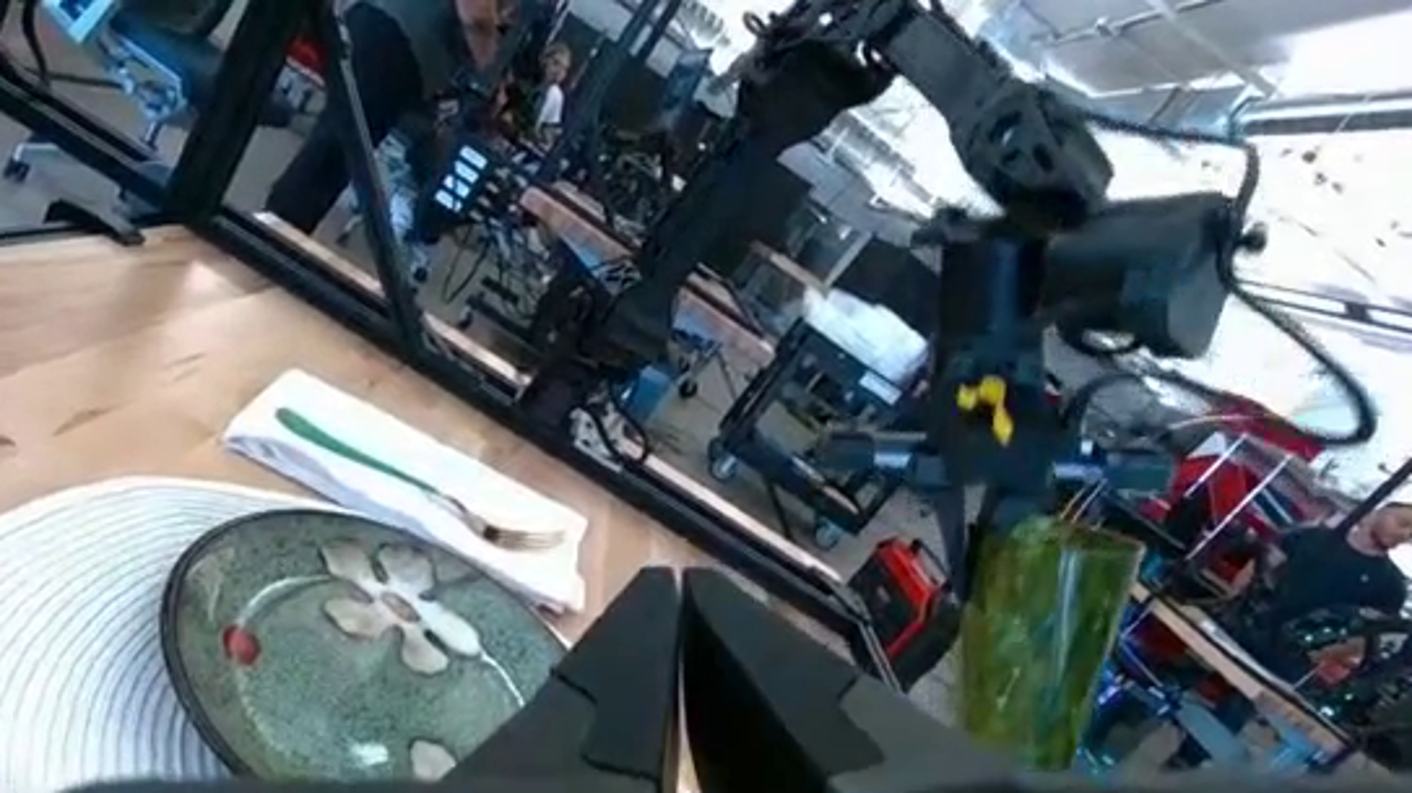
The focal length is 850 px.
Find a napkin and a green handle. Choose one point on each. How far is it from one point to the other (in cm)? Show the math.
Napkin: pixel (536, 573), depth ≈ 55.4 cm
Green handle: pixel (305, 430), depth ≈ 53.8 cm
Difference across the image ≈ 17.4 cm
Depth difference = 55.4 − 53.8 = 1.6 cm
Straight-line distance = √(difference across the image² + depth difference²) = √(17.4² + 1.6²) = 17.5 cm
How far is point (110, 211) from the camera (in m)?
0.654
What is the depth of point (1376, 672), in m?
2.967
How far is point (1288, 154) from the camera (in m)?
3.897
